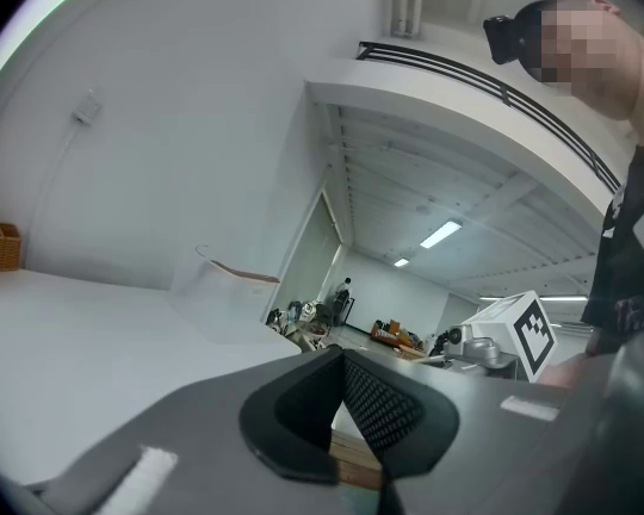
**How far apart are the spot at pixel (355, 147) and the spot at pixel (364, 223) in real space, point to point? (Unit: feet) Roughly is fine. Tell me briefly.**
Best guess: 8 feet.

**How far is the spot at pixel (396, 329) from me, looking through this camera? (Unit: feet) Roughly is fine. Answer in a sentence.**
The spot at pixel (396, 329) sits about 17 feet away.

**Which of the spot at pixel (457, 290) or the spot at pixel (364, 223) is the shorter distance from the camera? Tell me briefly.**
the spot at pixel (364, 223)

**Which is further off, the spot at pixel (355, 147) or the spot at pixel (328, 247)? Answer in a sentence.**
That would be the spot at pixel (328, 247).

**Where along the depth axis is the spot at pixel (322, 317), counting from the camera? (Unit: feet) Roughly is fine. Tell me briefly.**
Close to 16 feet.

**How far apart, point to point, are the spot at pixel (457, 290) and the spot at pixel (450, 339)? (Unit: feet) Roughly is fine. Answer in a sentence.**
That's roughly 25 feet.

**Give the 3D distance separating the spot at pixel (328, 247) and the spot at pixel (322, 317). (Unit: feet) Roughly is fine. Tell me briefly.**
7 feet or so.

